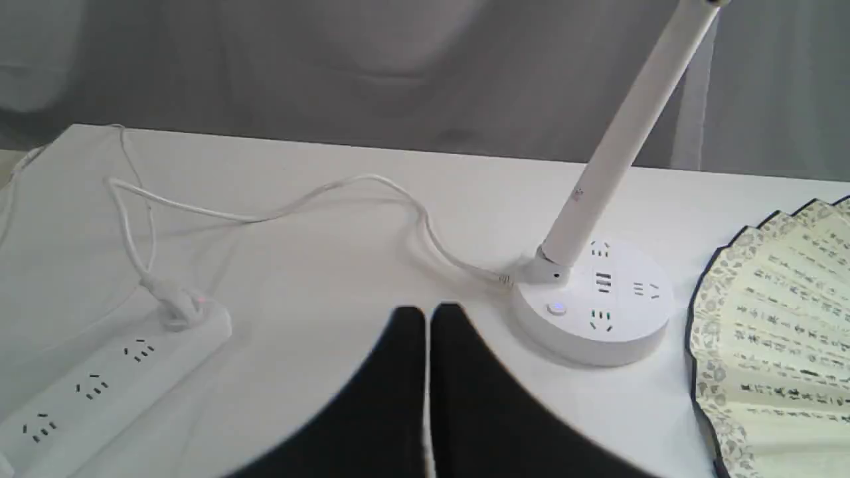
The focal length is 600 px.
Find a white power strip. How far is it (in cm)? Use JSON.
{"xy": [54, 433], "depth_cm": 42.9}
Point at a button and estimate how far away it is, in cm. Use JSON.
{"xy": [556, 307], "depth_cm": 53.4}
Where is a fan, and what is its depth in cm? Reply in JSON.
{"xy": [768, 313], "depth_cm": 56.9}
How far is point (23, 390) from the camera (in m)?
0.500
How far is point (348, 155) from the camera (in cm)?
78.6
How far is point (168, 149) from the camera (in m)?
0.795
